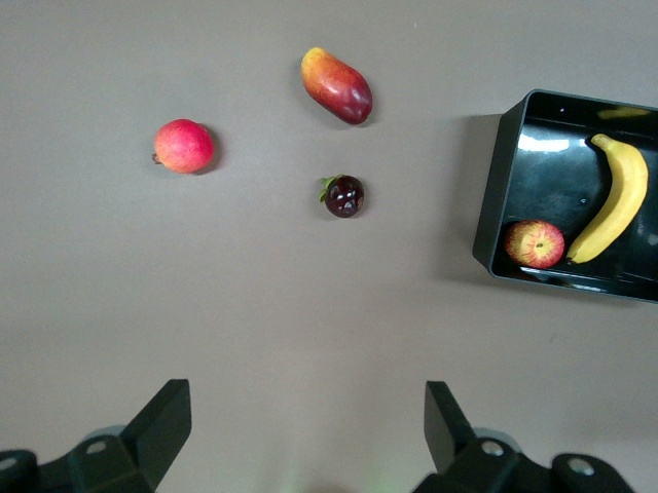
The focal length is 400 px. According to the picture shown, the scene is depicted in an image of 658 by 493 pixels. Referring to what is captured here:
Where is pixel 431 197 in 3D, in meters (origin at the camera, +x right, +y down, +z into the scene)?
(0.152, -0.082, 0.611)

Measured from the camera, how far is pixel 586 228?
59.5cm

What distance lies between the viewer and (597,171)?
0.598 meters

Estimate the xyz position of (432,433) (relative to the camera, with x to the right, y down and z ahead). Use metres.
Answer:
(0.035, 0.064, 0.138)

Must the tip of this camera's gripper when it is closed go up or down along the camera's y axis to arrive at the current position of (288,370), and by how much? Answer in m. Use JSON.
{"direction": "down", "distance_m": 0.136}

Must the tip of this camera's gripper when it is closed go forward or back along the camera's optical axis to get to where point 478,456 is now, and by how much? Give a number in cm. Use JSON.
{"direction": "back", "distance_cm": 6.3}

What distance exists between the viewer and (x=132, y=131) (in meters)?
0.607

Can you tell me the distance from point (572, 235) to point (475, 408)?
32.0cm

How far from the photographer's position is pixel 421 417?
66.8 centimetres

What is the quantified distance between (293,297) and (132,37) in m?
0.460

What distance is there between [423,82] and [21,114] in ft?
2.013

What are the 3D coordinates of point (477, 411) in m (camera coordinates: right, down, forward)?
(0.243, 0.269, 0.663)

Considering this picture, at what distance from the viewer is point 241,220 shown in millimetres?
624

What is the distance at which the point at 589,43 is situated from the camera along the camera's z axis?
0.569 meters

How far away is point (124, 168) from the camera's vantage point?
0.617m

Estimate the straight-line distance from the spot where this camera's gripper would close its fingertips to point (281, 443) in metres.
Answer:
0.590

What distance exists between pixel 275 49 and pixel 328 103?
4.89 inches

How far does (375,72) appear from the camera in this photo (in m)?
0.583

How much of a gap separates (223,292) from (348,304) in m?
0.202

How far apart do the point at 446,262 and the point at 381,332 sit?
0.500 feet

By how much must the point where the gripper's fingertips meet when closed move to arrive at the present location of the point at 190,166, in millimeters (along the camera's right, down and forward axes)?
(-190, -181, 399)

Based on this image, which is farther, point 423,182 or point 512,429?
point 512,429

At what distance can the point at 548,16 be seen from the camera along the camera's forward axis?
1.853ft

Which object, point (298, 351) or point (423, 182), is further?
point (298, 351)
